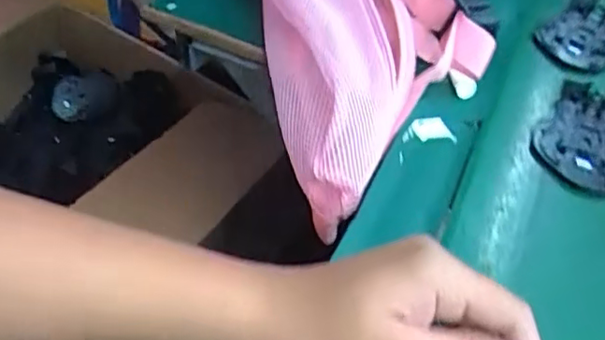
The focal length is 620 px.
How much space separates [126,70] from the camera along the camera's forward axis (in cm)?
105.9

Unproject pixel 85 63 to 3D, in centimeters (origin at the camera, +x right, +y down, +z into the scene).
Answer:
(-40.0, -19.7, 111.5)

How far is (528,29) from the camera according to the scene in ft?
1.882

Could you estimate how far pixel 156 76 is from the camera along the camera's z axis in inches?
40.97

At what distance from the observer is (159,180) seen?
875 millimetres

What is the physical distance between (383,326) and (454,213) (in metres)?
0.176

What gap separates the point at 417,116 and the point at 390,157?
0.170 ft

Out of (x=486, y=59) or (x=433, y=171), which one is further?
(x=486, y=59)

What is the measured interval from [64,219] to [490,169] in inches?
11.60

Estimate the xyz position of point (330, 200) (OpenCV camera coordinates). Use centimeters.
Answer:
(1.8, 2.0, 41.2)

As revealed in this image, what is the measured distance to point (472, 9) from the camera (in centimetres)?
53.2

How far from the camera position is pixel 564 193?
442 millimetres

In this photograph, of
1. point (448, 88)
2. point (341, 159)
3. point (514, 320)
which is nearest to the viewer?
point (514, 320)

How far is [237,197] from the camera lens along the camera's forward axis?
2.877 feet

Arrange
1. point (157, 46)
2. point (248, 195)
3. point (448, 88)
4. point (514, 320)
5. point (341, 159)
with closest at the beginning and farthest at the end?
point (514, 320)
point (341, 159)
point (448, 88)
point (248, 195)
point (157, 46)

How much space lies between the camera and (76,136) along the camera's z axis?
1.082 m

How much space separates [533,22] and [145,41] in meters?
0.687

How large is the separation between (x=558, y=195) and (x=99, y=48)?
34.54 inches

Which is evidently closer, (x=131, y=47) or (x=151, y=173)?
(x=151, y=173)

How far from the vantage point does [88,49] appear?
3.629 feet

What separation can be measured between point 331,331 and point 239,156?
61.3 centimetres

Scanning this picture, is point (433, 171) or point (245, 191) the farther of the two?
point (245, 191)

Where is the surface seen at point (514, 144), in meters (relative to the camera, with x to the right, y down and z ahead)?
(0.157, -0.019, 0.466)
